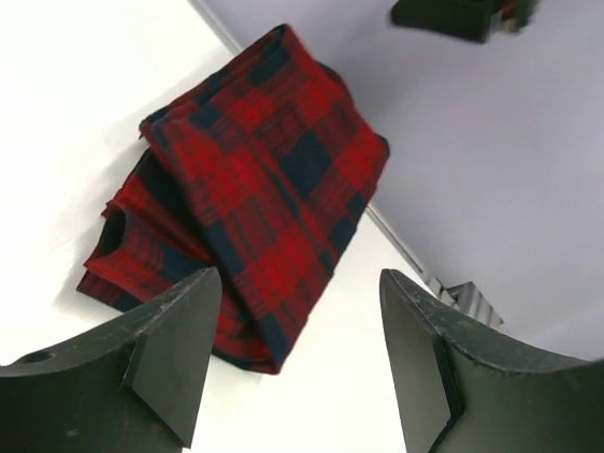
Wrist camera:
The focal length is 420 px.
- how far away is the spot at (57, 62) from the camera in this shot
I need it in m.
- 0.333 m
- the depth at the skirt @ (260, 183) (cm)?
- 34.6 cm
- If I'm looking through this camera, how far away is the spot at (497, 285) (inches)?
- 23.3 in
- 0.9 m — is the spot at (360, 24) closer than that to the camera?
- yep
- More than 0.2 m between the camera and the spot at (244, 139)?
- yep
